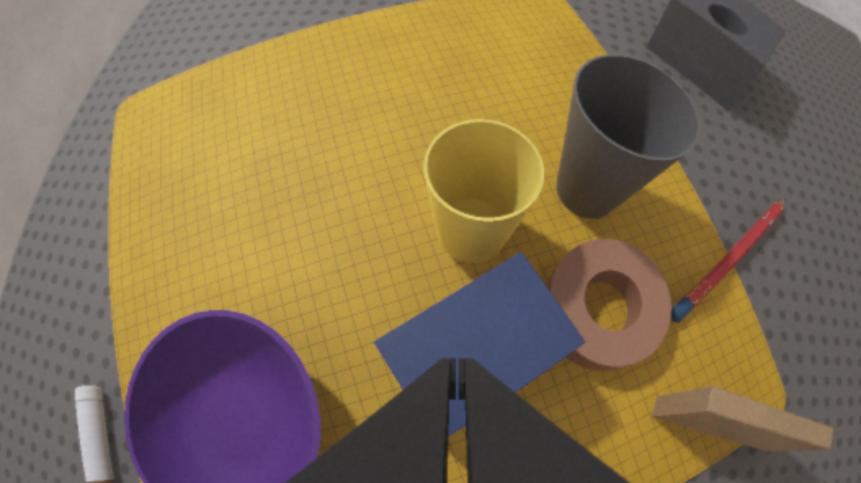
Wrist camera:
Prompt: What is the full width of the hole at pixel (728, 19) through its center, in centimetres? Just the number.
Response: 3.5

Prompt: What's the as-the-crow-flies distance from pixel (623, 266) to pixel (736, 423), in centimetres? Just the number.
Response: 9.8

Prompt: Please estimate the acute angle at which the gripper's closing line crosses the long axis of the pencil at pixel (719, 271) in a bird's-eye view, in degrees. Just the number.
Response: 36

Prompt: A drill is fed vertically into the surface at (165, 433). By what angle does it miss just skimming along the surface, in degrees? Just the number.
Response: 42

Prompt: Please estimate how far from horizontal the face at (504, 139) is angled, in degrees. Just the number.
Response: 85

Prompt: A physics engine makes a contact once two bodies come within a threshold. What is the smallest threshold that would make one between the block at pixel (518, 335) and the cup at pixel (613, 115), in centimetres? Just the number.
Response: 5.5

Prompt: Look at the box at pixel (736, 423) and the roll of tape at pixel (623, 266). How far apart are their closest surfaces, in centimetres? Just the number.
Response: 2.3

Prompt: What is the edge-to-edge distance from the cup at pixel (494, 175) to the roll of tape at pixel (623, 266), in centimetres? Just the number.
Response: 2.8

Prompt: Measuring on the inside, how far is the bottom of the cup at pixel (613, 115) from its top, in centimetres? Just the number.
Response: 7.7

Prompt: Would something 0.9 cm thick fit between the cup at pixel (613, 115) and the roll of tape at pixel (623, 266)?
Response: yes

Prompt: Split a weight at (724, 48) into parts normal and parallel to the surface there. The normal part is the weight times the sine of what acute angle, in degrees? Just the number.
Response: 0

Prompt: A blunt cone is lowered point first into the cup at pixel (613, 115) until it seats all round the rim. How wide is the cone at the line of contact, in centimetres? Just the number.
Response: 6.0

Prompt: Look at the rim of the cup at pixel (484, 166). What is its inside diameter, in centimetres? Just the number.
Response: 4.8

